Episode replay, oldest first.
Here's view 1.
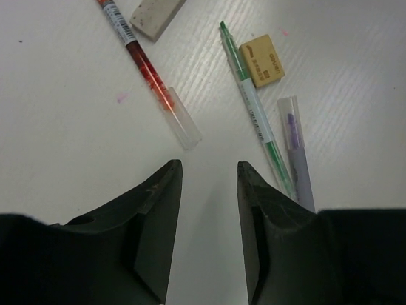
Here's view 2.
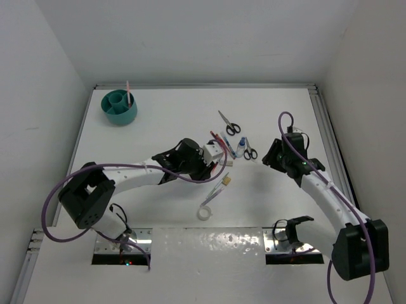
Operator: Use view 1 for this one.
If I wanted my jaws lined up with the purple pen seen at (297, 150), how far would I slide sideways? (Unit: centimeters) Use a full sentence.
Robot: The horizontal offset in the image from the tool tip to the purple pen seen at (297, 150) is 6.3 cm right.
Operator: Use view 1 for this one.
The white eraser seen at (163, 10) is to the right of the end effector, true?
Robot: No.
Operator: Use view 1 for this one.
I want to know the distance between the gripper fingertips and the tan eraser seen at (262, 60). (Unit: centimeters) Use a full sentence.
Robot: The gap from the gripper tips to the tan eraser seen at (262, 60) is around 9.3 cm.
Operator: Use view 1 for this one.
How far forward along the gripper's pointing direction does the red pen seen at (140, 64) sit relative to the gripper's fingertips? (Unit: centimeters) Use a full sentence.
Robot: The gripper's remaining advance to be level with the red pen seen at (140, 64) is 8.2 cm.
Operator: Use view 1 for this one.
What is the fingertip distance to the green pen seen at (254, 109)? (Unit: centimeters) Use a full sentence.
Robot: The green pen seen at (254, 109) is located 7.5 cm from the end effector's fingertips.
